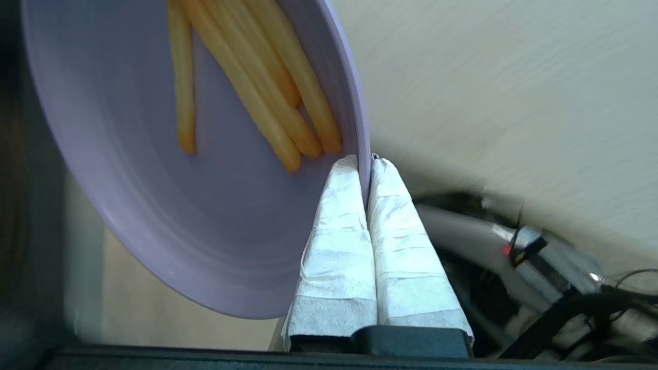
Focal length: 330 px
How far does point column 127, row 36 lie from the point of view of this shot (cm)? Roughly is fine. Reply in plain English.

Around 17 cm.

How far does point column 404, row 23 lie from the point of view of this shot (cm)? Roughly is fine. Reply in plain English.

Around 24 cm.

How far does point column 541, row 207 lie from the point of view of this shot (cm)? Roughly is fine. Reply in plain English.

Around 25 cm.

